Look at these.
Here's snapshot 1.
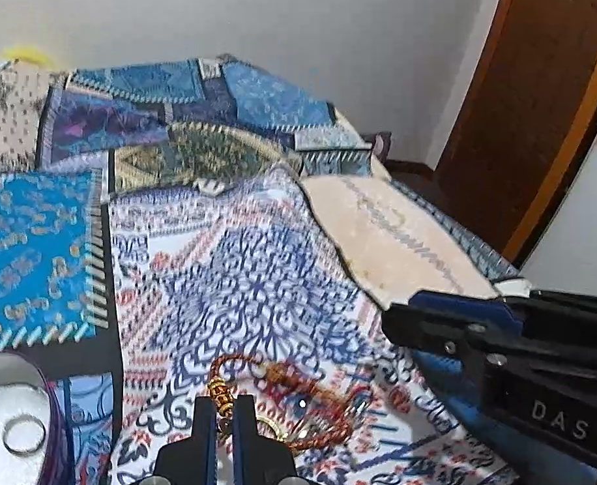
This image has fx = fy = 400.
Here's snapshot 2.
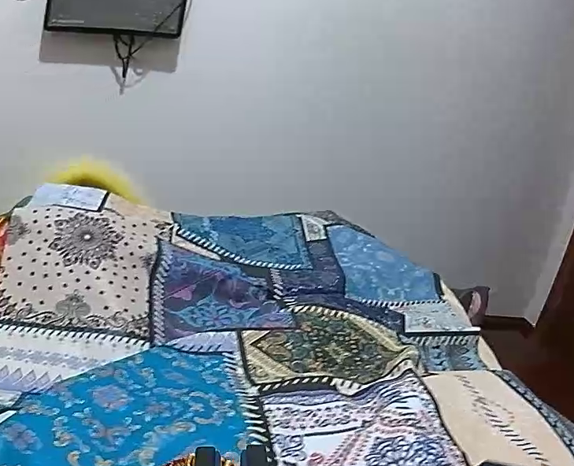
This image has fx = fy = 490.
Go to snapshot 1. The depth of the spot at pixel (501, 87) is 1.77m.
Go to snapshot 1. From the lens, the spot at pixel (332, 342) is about 0.21m away.
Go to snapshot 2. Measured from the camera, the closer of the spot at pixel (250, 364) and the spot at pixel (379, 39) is the spot at pixel (250, 364).
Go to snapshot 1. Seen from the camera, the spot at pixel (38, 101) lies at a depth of 0.49m.
